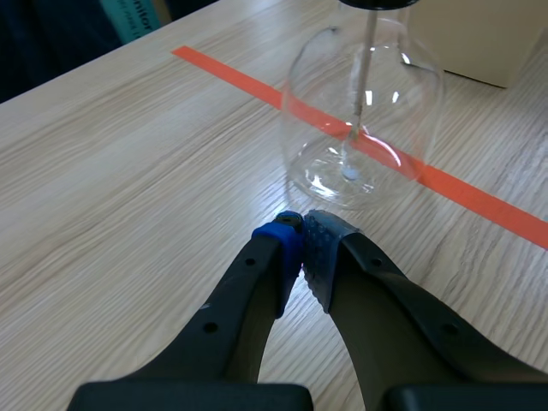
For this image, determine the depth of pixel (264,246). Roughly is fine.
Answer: roughly 11 cm
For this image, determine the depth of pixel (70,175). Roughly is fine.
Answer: roughly 26 cm
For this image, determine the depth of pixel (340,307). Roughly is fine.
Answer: roughly 12 cm
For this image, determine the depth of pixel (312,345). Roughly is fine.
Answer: roughly 17 cm
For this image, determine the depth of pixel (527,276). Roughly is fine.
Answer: roughly 18 cm
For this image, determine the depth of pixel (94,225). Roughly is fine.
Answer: roughly 23 cm
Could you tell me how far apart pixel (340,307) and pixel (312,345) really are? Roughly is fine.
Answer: roughly 6 cm
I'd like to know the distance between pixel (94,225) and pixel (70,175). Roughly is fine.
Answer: roughly 6 cm
